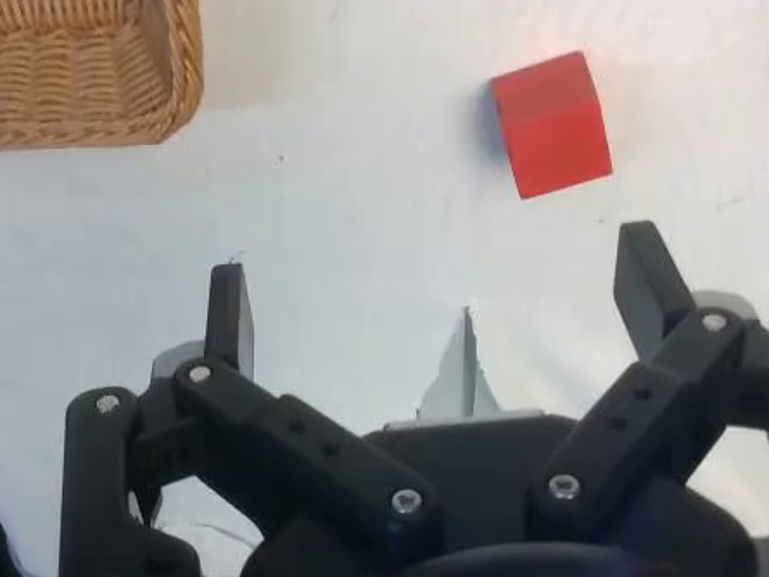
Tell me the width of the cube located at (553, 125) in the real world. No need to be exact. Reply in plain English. The cube located at (553, 125) is approximately 51 mm in width.
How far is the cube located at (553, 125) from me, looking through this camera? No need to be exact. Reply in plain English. The cube located at (553, 125) is at a depth of 536 mm.
